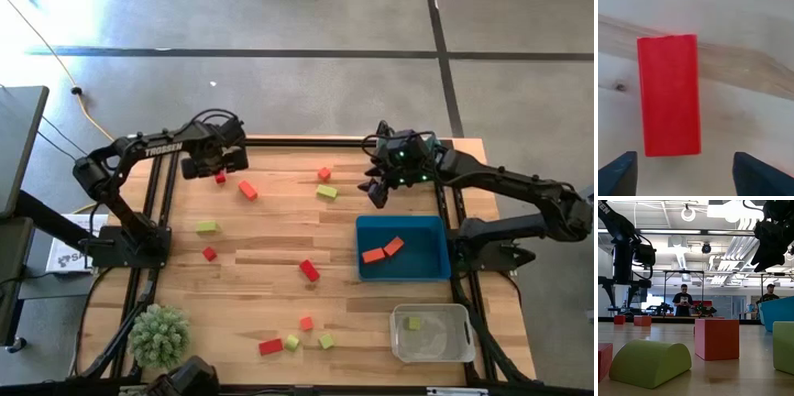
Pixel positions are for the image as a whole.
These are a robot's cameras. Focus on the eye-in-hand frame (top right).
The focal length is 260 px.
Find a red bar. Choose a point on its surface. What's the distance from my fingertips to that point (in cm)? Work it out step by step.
Where the fingertips would meet: at (690, 165), depth ~ 11.0 cm
Red bar: at (668, 94), depth ~ 12.8 cm
Ahead = object depth - fingertip depth = 12.8 - 11.0 = 1.8 cm
Right of the fingertips ~ -0.9 cm
Down from the fingertips ~ -3.1 cm
Straight-line distance = sqrt(ahead**2 + right**2 + down**2) = sqrt(1.8**2 + (-0.9)**2 + (-3.1)**2) = 3.7 cm
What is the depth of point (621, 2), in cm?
15.3
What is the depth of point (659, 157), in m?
0.167
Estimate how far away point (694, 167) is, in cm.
16.7
